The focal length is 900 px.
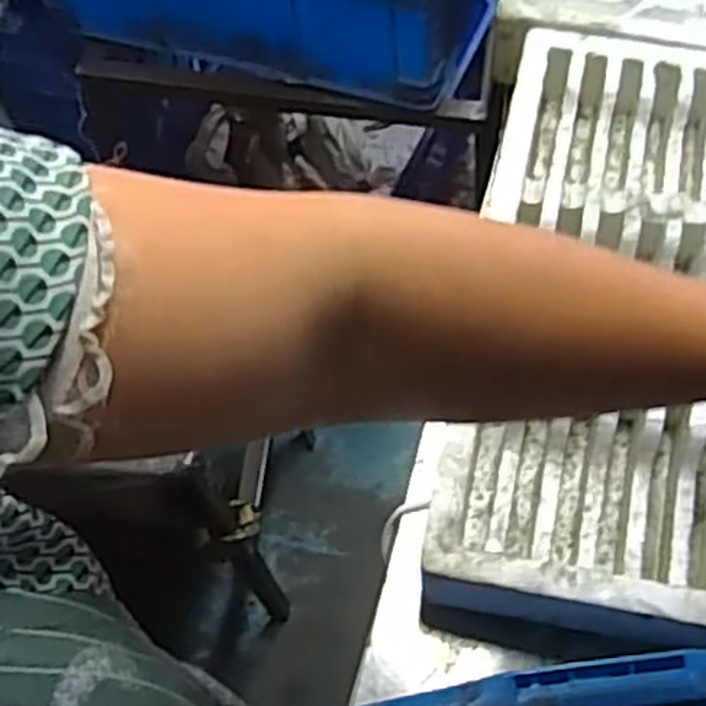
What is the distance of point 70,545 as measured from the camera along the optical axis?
27.9cm

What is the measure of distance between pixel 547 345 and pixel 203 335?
131 mm

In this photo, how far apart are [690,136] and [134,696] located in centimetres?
78.2

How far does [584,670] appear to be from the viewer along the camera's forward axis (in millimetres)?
494

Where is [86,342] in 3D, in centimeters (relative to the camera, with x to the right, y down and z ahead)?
(-6.8, -0.1, 24.4)

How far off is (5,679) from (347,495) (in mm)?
1155

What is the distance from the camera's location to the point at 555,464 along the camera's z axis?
26.38 inches

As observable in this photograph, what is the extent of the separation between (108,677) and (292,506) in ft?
3.691

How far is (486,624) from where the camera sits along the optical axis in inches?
26.09

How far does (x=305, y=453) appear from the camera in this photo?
1406 millimetres

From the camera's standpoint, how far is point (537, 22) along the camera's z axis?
0.872 meters

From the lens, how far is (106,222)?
0.828ft

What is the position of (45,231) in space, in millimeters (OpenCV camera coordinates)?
(-77, -29, 244)

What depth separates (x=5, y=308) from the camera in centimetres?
23.2

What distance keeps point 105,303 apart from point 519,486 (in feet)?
1.669

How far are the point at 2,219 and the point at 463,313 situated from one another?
15.2 centimetres

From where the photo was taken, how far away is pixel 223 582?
4.282 ft

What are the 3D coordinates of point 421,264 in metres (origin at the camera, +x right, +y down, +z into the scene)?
(0.025, -0.029, 0.316)
